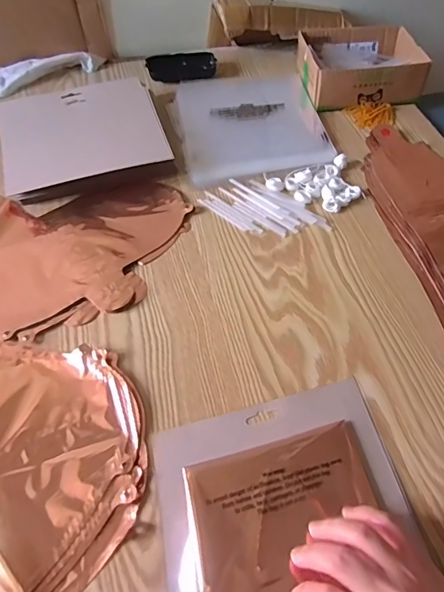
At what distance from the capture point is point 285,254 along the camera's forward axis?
52.7 centimetres

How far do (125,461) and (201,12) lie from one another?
2.271ft

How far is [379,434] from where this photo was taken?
41.8 cm

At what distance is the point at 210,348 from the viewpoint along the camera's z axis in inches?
18.68

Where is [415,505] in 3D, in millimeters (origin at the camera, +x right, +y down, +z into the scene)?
(164, 172, 388)

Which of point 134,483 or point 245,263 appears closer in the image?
point 134,483

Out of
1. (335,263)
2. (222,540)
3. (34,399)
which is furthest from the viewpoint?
(335,263)

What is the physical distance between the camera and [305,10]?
2.345ft

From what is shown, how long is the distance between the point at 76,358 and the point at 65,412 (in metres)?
0.049

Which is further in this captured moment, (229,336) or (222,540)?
(229,336)

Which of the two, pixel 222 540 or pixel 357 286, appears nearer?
pixel 222 540

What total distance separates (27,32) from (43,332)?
51.8 centimetres

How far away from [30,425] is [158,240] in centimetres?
22.4

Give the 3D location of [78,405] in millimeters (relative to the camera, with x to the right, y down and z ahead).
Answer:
(-124, 93, 447)

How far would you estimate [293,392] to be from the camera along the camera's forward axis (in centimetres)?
44.5

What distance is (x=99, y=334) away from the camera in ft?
1.612

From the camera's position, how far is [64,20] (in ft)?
2.292

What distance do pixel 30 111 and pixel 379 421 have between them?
583mm

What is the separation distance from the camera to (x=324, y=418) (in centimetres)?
42.7

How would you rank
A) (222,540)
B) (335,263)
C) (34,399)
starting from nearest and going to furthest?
(222,540)
(34,399)
(335,263)

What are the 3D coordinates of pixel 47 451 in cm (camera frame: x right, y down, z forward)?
(-14.2, 12.6, 43.1)

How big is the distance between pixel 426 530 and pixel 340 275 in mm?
251

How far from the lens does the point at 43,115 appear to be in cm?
61.9
